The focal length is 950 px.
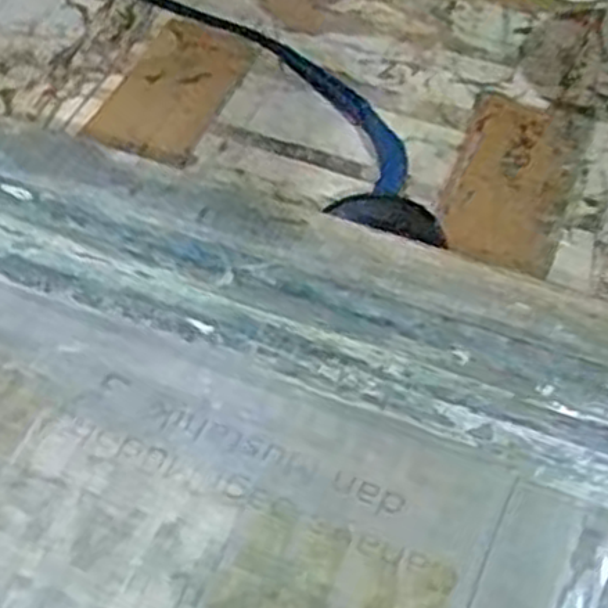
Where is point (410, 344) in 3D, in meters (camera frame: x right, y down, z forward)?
(0.048, 0.019, 0.424)

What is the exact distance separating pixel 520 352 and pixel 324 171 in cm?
18.5

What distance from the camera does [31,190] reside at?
44.5 centimetres

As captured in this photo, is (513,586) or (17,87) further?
(17,87)

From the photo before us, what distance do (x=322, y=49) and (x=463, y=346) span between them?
267 mm

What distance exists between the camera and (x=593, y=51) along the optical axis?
606mm

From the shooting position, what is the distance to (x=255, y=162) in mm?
545

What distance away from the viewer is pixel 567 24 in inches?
24.71

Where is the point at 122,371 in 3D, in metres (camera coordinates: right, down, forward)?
(-0.083, 0.031, 0.430)

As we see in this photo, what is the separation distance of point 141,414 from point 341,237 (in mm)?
119

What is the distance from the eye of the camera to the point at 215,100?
57.3 cm

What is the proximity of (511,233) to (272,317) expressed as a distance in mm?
148

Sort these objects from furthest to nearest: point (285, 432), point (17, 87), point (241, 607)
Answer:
point (17, 87) > point (285, 432) > point (241, 607)

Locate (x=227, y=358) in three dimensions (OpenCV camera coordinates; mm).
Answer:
(-35, 25, 435)

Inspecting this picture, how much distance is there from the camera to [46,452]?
1.338ft

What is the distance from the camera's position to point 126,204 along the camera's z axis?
1.432 ft

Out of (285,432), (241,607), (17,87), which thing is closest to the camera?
(241,607)

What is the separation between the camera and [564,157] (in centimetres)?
55.0

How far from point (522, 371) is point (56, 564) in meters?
0.213

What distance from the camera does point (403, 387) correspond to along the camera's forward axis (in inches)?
16.78

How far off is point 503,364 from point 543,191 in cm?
15.6

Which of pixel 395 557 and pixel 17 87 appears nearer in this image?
pixel 395 557
